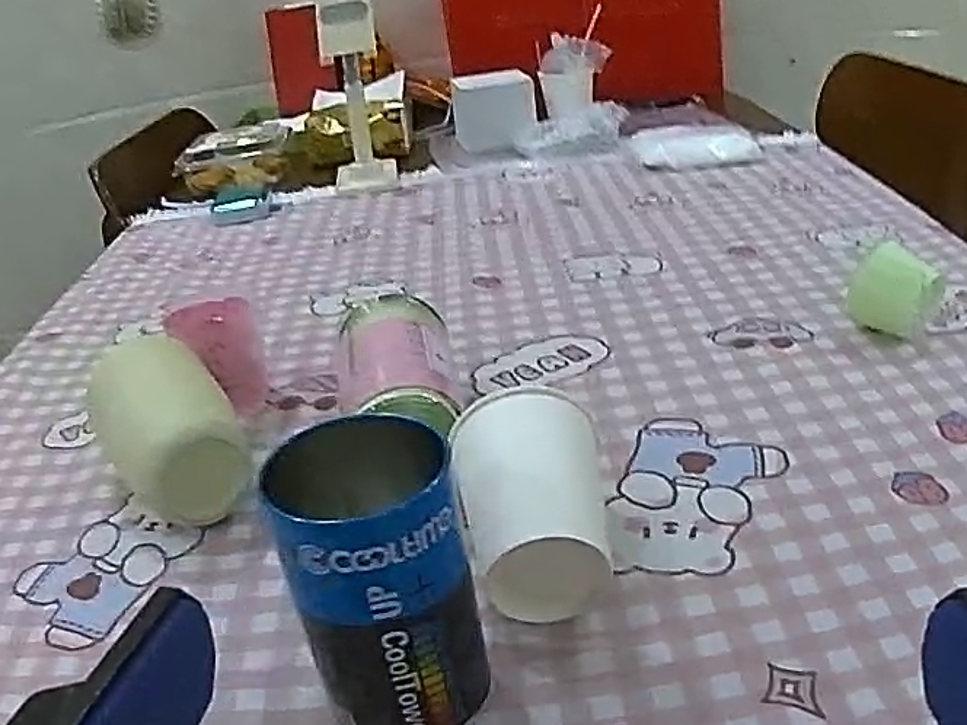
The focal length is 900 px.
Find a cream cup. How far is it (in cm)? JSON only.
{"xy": [165, 427], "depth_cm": 41.8}
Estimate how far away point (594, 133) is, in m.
1.05
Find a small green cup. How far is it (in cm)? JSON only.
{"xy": [893, 291], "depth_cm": 55.2}
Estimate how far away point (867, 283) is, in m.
0.56
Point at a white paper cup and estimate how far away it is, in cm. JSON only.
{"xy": [533, 502], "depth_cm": 36.0}
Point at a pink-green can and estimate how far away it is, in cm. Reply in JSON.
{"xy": [398, 350], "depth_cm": 47.1}
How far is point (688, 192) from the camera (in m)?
0.89
